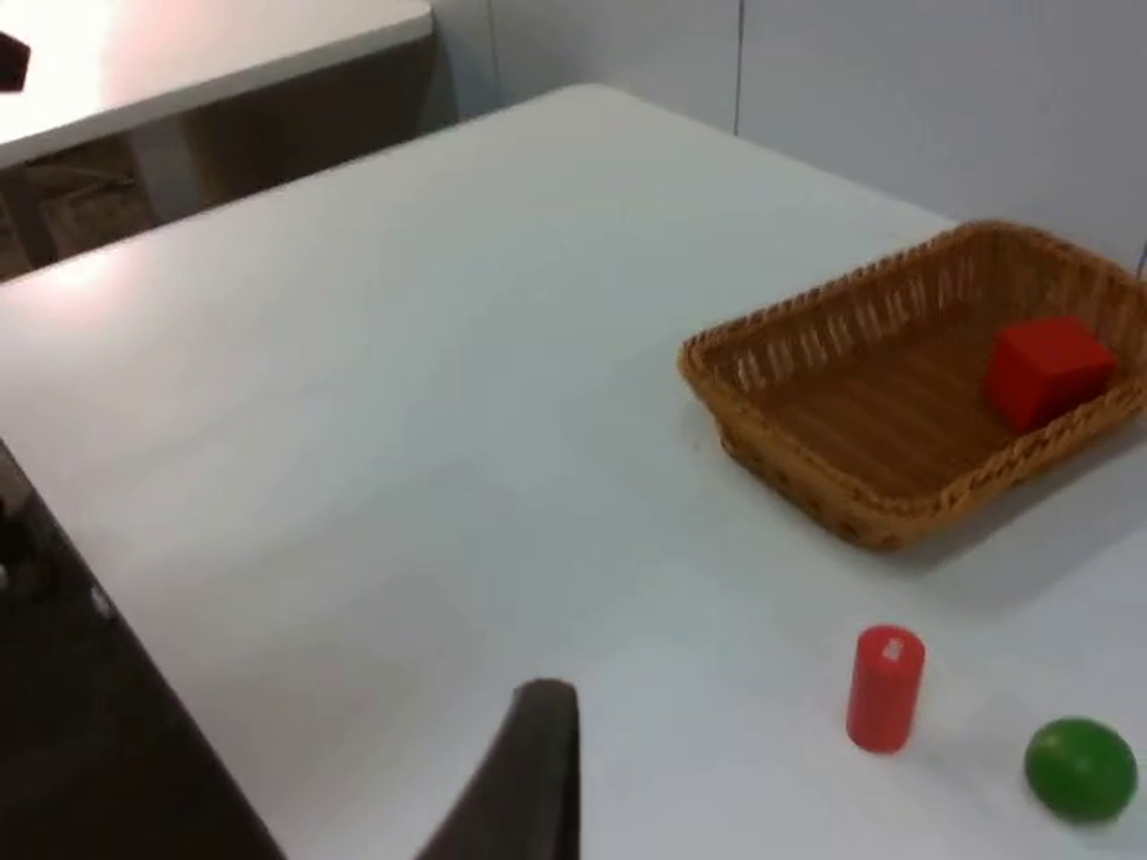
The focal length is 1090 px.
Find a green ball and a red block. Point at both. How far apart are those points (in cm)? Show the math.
Green ball: at (1081, 769), depth ≈ 45.4 cm
Red block: at (1049, 366), depth ≈ 62.8 cm
Gap across the image ≈ 19.2 cm
Depth gap = 62.8 − 45.4 = 17.4 cm
Straight-line distance = √(gap across the image² + depth gap²) = √(19.2² + 17.4²) = 25.9 cm
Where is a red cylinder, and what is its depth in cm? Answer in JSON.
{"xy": [889, 653], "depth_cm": 47.3}
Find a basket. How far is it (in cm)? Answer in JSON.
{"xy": [843, 395], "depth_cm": 70.4}
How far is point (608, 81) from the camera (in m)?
1.199
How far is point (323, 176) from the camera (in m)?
1.037
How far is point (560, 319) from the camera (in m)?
0.817
